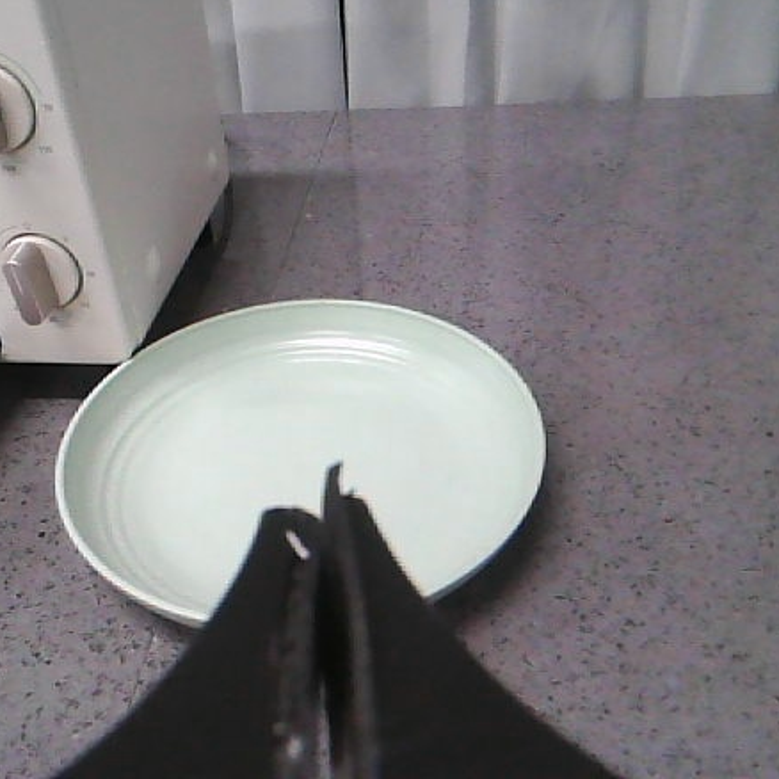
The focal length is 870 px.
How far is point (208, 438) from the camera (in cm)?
39.3
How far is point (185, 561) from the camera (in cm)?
33.5
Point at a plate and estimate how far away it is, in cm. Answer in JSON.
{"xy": [221, 427], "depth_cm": 39.8}
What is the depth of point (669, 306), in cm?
45.6
